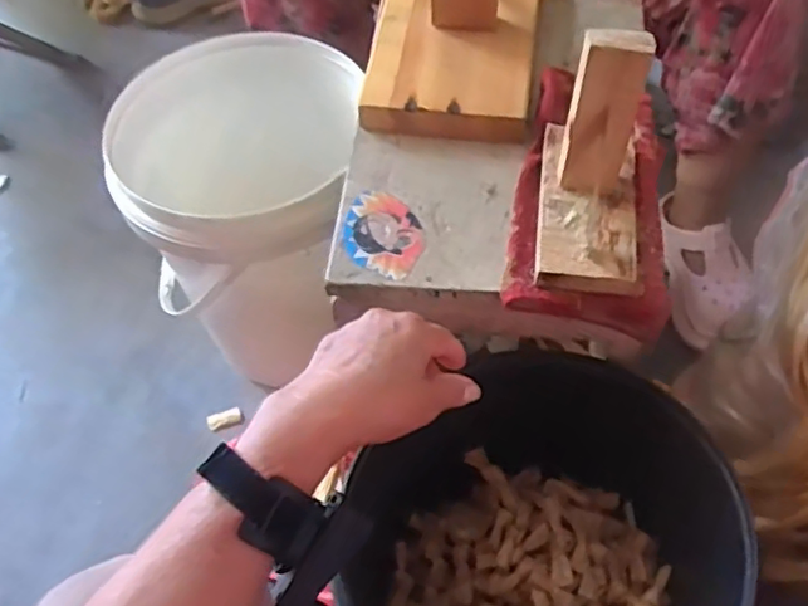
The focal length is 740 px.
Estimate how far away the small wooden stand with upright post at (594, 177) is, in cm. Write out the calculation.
Endpoints: (601, 28), (587, 293)
Physical size: about 18.4 cm
Size in pixels = sqrt((601 - 587)^2 + (293 - 28)^2) = 265 px
Distance = focal length * physical size / size in pixels = 740 * 18.4 / 265 = 51.4 cm
